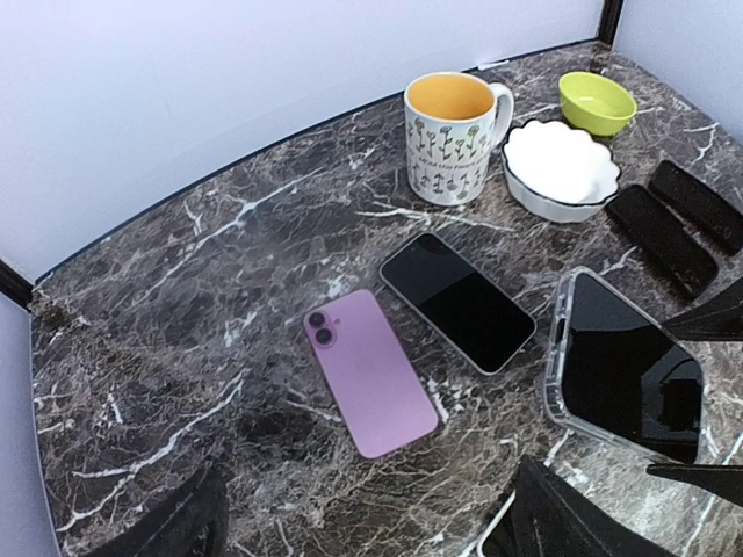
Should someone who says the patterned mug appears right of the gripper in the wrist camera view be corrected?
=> No.
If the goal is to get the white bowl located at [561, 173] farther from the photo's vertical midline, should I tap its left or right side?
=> Left.
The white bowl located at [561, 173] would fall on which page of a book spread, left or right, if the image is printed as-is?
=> Right.
